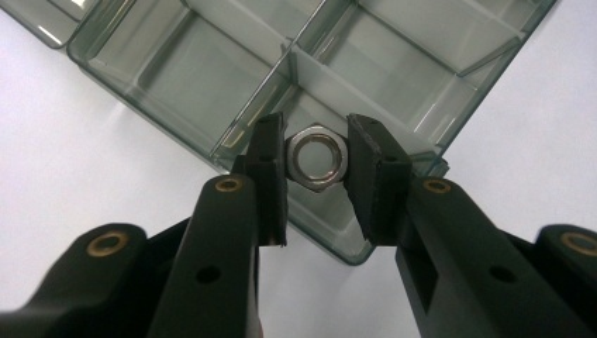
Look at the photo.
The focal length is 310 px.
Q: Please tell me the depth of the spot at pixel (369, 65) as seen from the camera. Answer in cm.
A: About 14.7 cm
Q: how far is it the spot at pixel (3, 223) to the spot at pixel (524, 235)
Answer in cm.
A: About 25.2 cm
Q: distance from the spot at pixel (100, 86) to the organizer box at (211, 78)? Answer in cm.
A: About 5.6 cm
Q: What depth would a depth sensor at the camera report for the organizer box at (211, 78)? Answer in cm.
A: About 15.0 cm
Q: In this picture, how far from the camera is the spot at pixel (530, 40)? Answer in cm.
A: About 14.6 cm
